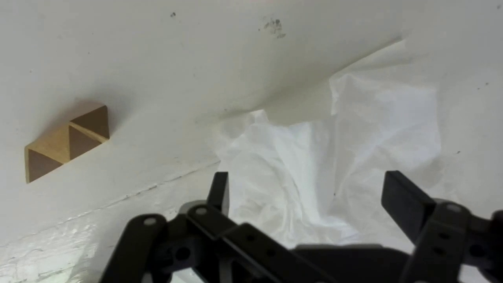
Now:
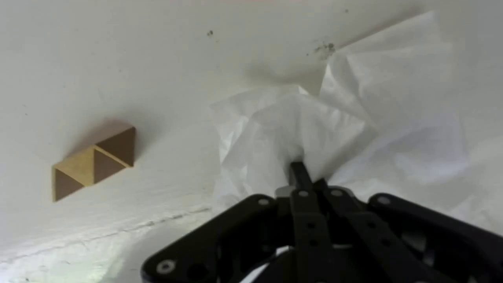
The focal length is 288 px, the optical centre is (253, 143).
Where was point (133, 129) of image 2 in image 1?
[105, 107]
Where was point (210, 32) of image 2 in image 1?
[173, 14]
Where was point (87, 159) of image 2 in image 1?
[62, 136]
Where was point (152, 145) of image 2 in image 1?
[125, 120]
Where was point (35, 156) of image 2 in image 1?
[1, 142]
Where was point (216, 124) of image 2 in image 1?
[184, 96]
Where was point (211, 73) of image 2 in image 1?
[177, 49]
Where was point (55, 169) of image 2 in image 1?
[29, 150]
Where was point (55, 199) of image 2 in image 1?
[30, 180]
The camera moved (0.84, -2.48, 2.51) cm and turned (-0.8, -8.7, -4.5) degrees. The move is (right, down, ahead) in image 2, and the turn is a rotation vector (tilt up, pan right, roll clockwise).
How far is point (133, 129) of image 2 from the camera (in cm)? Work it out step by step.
In image 1: (105, 107)
Lens distortion: small
Without the rotation = (105, 107) rotated by (0.8, 8.7, 4.5) degrees = (160, 96)
Parallax in y = 96 - 129 = -33 px
Pixels from centre = 96 - 143 = -47 px
Depth = (focal length · move down - pixels from centre · move ahead) / parallax = (288 · (-2.48) - (-47) · 2.51) / (-33) = (-714.24 - (-117.97)) / (-33) = -596.27 / (-33) = 18.1 cm
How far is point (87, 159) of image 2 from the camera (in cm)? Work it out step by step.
In image 1: (62, 136)
Lens distortion: small
Without the rotation = (62, 136) rotated by (0.8, 8.7, 4.5) degrees = (121, 121)
Parallax in y = 121 - 159 = -38 px
Pixels from centre = 121 - 143 = -22 px
Depth = (focal length · move down - pixels from centre · move ahead) / parallax = (288 · (-2.48) - (-22) · 2.51) / (-38) = (-714.24 - (-55.22)) / (-38) = -659.02 / (-38) = 17.3 cm
